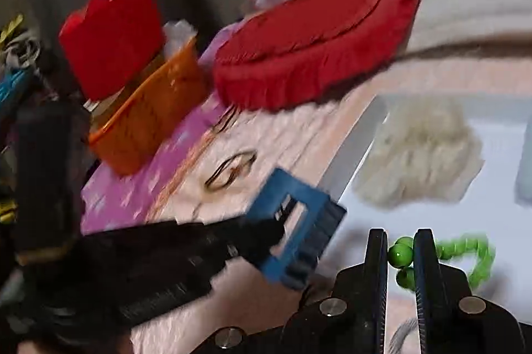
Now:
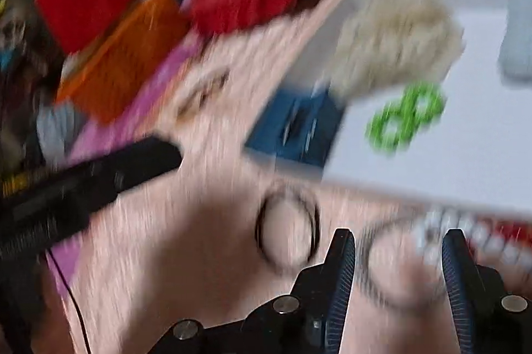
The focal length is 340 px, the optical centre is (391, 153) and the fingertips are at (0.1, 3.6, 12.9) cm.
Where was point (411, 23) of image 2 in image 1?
[438, 140]
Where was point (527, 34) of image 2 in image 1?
out of view
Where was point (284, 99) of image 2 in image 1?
[320, 198]
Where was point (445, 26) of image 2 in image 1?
[468, 143]
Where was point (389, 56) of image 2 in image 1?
[421, 173]
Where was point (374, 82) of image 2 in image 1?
[404, 192]
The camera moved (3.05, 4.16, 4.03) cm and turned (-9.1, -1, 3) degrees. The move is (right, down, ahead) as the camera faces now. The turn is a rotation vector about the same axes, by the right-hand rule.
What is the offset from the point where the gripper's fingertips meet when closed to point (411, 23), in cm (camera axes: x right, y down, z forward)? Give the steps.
In image 1: (438, 140)
Lens distortion: too large to triangulate
Estimated depth ~ 26.0 cm
Right of the camera ~ 1.6 cm
Down from the camera ~ -10.5 cm
Offset = (right, down, depth) - fingertips = (1.6, -10.5, 26.0) - (0.1, 3.6, 12.9) = (1.5, -14.1, 13.1) cm
Between the fingers? no
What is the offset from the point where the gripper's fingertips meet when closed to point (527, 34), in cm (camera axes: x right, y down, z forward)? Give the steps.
In image 1: out of view, so can't triangulate
Estimated depth ~ 20.3 cm
Right of the camera ~ 9.0 cm
Down from the camera ~ -7.9 cm
Offset = (right, down, depth) - fingertips = (9.0, -7.9, 20.3) - (0.1, 3.6, 12.9) = (8.9, -11.5, 7.4) cm
Between the fingers? no
